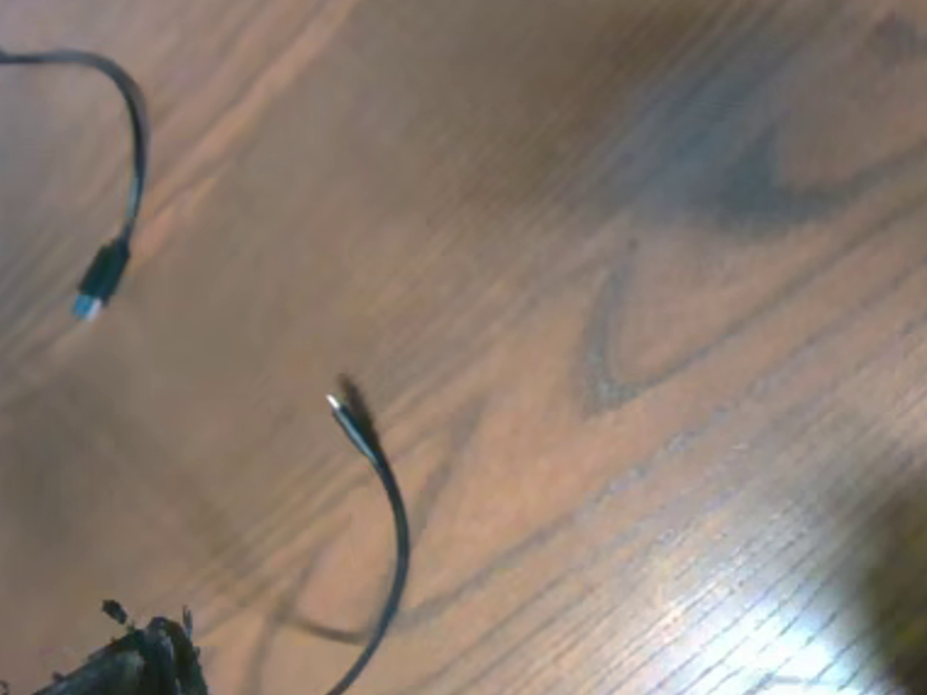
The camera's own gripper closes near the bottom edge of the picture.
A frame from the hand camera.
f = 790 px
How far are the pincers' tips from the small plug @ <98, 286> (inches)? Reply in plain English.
17 inches, roughly.

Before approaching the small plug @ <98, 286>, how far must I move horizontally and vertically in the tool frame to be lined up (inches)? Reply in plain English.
Move the gripper 10 inches left and 2 inches down.

